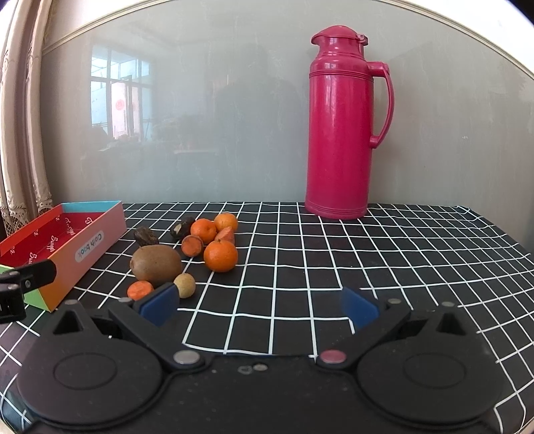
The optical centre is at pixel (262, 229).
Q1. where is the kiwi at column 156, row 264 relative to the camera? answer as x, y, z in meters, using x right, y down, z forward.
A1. (-0.115, 0.041, 0.255)

